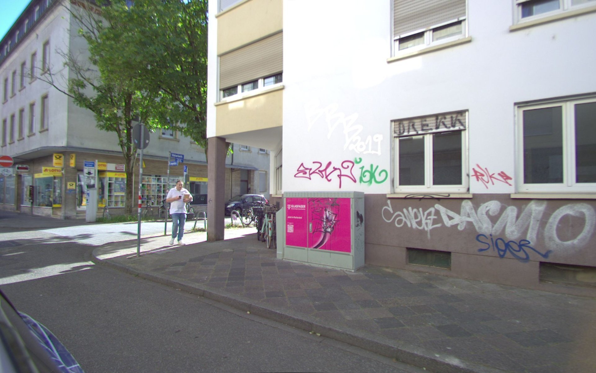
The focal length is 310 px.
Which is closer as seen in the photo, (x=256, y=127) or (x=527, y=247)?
(x=527, y=247)

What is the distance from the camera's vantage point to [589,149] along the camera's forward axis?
755cm

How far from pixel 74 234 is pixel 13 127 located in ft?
63.0

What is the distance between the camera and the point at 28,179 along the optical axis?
21044 millimetres

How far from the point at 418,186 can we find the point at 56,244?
407 inches

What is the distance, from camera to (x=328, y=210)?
613 cm

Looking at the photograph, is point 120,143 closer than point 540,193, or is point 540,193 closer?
point 540,193

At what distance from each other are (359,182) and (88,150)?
52.5 ft

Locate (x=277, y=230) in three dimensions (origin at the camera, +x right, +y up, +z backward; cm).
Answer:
(-40, -113, -794)

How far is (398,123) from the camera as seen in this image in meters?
6.09

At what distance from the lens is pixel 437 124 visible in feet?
18.6

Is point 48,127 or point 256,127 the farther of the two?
point 48,127

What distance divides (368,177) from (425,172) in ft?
3.46

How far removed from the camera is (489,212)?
505cm

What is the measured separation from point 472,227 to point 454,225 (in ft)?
0.88

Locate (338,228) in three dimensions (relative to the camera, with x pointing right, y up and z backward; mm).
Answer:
(878, -813, -5980)

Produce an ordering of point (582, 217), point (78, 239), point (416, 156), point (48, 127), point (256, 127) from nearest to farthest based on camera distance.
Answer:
point (582, 217)
point (416, 156)
point (256, 127)
point (78, 239)
point (48, 127)

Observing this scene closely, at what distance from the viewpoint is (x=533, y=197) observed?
185 inches

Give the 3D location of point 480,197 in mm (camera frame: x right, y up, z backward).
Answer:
(3112, -191, -5145)

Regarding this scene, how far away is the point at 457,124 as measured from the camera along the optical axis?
5422 mm

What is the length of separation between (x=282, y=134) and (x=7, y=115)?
27.7 metres

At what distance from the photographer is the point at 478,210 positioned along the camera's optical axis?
16.9 feet

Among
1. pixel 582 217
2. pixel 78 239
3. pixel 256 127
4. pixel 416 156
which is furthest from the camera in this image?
pixel 78 239
